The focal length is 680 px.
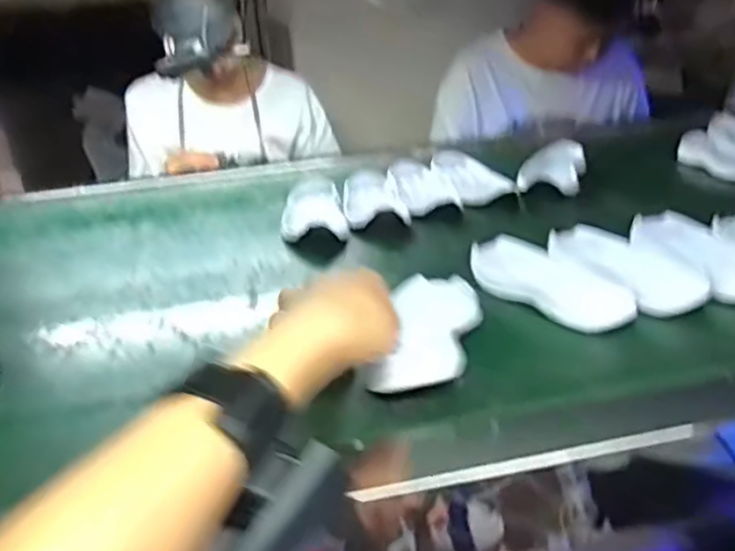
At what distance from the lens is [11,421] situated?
448 mm

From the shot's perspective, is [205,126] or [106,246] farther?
[205,126]

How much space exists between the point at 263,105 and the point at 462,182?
755 millimetres

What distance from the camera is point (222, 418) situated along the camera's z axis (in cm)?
26.7

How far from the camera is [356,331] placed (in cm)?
33.5

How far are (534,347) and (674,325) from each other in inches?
4.87

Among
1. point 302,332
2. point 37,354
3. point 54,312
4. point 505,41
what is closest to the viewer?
point 302,332

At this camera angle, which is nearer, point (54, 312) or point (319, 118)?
point (54, 312)

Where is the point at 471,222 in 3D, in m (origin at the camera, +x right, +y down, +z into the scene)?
(0.113, -0.058, 0.739)

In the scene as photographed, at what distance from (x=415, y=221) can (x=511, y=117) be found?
97.1cm

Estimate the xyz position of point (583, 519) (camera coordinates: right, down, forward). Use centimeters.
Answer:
(22.2, 25.1, 70.2)

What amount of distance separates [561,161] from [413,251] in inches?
11.16

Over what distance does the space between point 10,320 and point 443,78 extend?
1348 millimetres

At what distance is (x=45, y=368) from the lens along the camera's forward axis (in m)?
0.489

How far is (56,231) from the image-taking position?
0.781 meters

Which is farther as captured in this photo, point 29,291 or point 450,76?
point 450,76

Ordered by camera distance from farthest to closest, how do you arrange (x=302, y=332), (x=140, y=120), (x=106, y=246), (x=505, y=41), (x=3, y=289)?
(x=505, y=41) → (x=140, y=120) → (x=106, y=246) → (x=3, y=289) → (x=302, y=332)

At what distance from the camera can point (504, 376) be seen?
1.407 ft

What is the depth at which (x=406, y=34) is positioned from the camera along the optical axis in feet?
5.402

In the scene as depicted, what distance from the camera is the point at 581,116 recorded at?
5.530ft

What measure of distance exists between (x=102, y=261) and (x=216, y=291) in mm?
163

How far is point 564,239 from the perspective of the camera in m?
0.627

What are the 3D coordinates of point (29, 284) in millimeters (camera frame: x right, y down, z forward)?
(-333, 9, 653)
